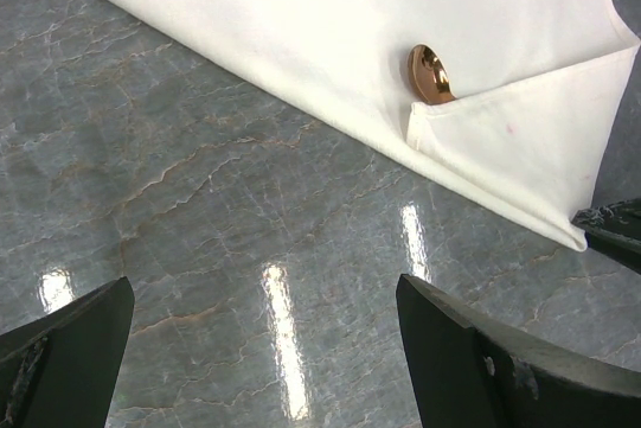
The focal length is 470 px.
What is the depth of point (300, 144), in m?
0.346
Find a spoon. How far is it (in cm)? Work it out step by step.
Location: (429, 80)
Edge pixels: (415, 46), (438, 103)
Apparent size = √((438 - 415)² + (103 - 46)²) = 61 px
True size ≈ 4.8 cm
Distance from the camera = focal length × true size / apparent size = 470 × 4.8 / 61 = 37.0 cm
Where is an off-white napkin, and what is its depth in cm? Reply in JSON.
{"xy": [318, 24], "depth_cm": 35.5}
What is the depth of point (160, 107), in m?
0.319
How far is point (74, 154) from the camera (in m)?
0.301
